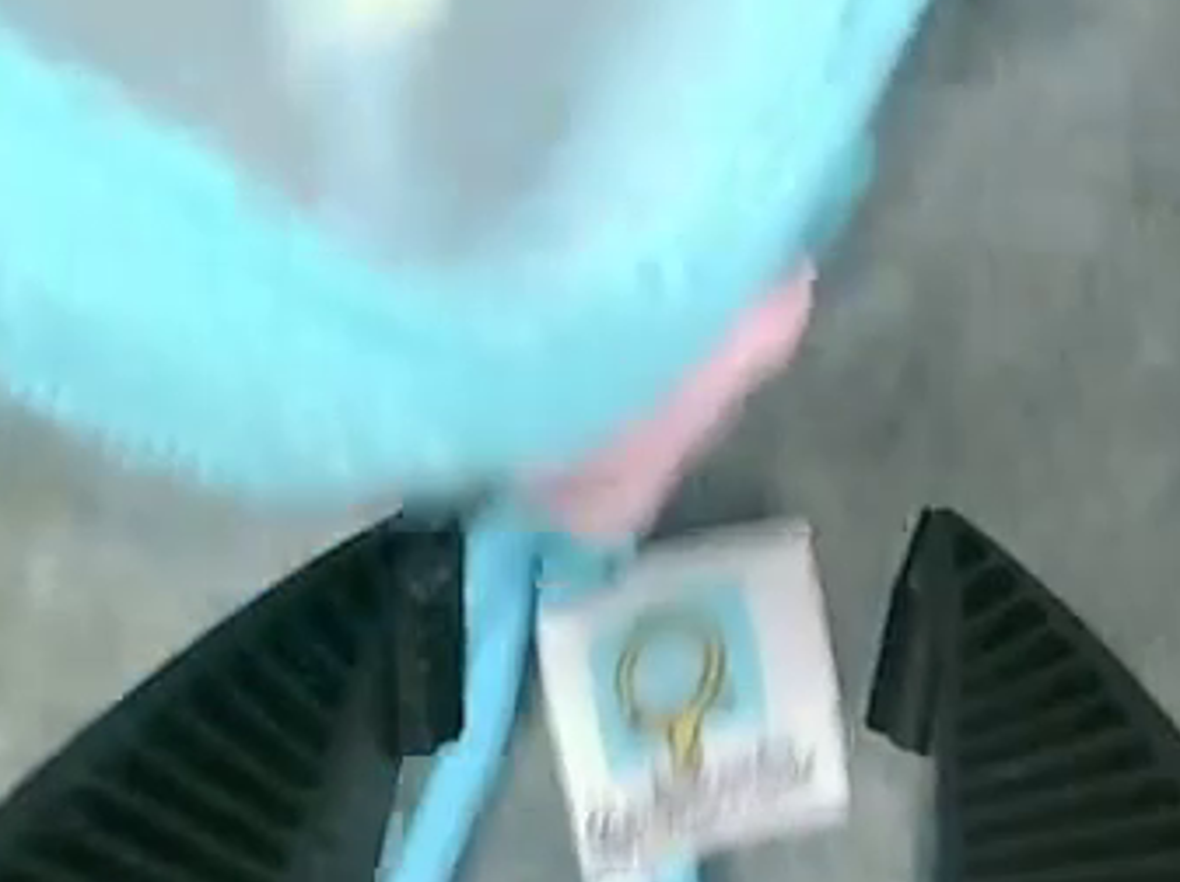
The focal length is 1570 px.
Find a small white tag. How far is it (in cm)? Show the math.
Pixel: (691, 673)
Edge pixels: (662, 548), (726, 849)
Size in pixels = √((726 - 662)² + (849 - 548)²) = 308 px
Physical size ≈ 3.2 cm
Distance from the camera = focal length × physical size / size in pixels = 1570 × 3.2 / 308 = 16.3 cm
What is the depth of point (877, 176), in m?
0.150
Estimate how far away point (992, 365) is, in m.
0.154
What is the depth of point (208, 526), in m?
0.150
